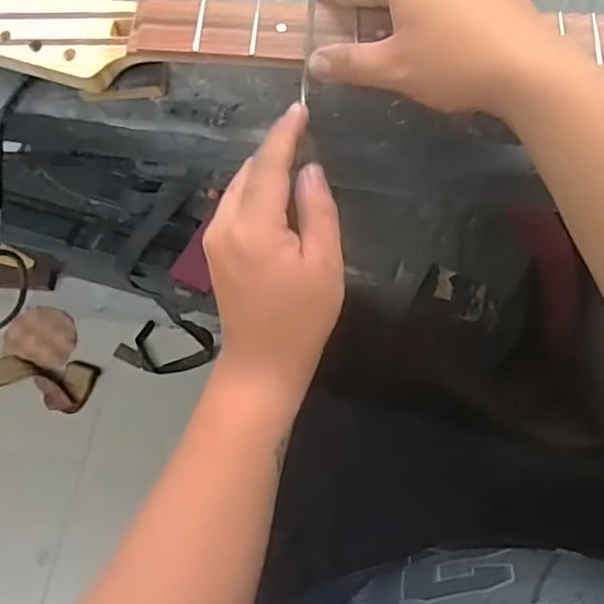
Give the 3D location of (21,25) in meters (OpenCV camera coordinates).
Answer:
(-0.178, -0.181, 0.404)

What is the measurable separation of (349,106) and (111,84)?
152 millimetres

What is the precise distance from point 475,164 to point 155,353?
2.807 feet

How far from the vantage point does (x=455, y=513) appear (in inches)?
21.49

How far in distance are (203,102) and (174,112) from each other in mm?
20

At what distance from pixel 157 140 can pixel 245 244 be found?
0.148m

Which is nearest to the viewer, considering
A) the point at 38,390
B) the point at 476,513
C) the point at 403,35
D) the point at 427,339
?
the point at 403,35

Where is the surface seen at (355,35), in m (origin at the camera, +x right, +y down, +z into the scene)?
(0.035, -0.169, 0.369)

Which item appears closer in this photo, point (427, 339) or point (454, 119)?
point (454, 119)

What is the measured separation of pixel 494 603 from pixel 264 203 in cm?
26.7

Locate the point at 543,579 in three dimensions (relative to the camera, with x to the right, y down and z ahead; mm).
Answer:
(148, 167, 365)

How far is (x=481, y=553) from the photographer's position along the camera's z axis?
1.338ft

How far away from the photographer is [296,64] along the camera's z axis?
36.9cm

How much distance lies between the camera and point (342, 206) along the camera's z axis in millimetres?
741

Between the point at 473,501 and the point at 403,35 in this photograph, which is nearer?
the point at 403,35

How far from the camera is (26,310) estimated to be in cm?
115.6

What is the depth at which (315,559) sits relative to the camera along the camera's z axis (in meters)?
0.479

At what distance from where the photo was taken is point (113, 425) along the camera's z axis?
1.133 metres

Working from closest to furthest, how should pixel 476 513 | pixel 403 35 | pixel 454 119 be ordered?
1. pixel 403 35
2. pixel 454 119
3. pixel 476 513

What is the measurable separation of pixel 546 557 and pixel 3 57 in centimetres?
47.5

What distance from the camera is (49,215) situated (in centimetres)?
80.1

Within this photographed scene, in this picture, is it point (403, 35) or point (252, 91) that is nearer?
point (403, 35)

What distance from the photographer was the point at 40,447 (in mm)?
1124
